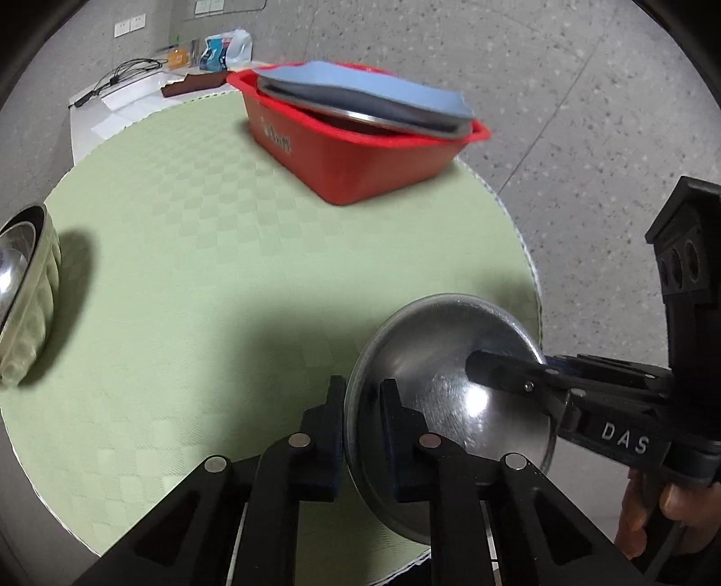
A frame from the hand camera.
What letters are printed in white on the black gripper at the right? DAS
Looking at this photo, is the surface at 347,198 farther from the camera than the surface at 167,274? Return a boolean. True
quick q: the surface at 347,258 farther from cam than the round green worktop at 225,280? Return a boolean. True
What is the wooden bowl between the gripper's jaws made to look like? The bowl at the gripper's jaws isn't wooden; it looks like shiny silver metal.
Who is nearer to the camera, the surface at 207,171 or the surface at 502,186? The surface at 207,171
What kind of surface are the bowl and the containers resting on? A round table with a pale green cover
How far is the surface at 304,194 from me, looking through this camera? 23.4 cm
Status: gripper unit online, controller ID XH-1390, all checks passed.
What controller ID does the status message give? The controller ID is XH-1390.
